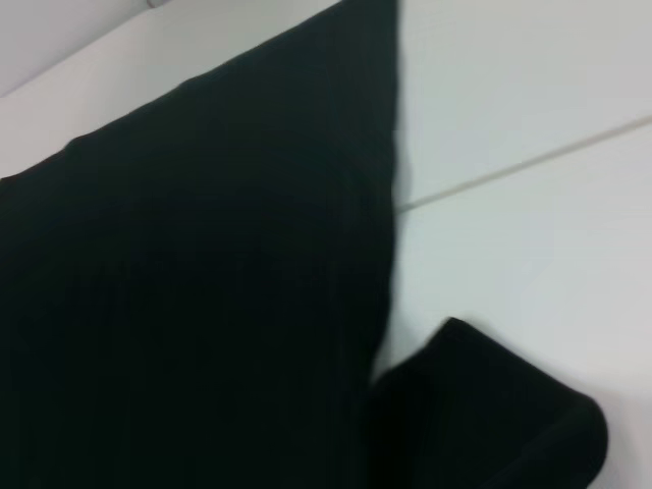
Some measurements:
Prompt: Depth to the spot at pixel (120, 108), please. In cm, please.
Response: 71.0 centimeters, roughly.

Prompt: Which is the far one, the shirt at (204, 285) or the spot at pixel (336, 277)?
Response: The shirt at (204, 285) lies farther out.

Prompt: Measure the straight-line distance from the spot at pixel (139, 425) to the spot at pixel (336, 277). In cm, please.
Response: Approximately 14.3 centimeters.

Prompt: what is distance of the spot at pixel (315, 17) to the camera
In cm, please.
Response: I'd estimate 59.4 centimeters.

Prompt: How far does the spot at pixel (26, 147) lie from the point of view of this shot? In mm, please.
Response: Approximately 797 millimeters.

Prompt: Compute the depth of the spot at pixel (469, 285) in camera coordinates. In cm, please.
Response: 30.1 centimeters or so.

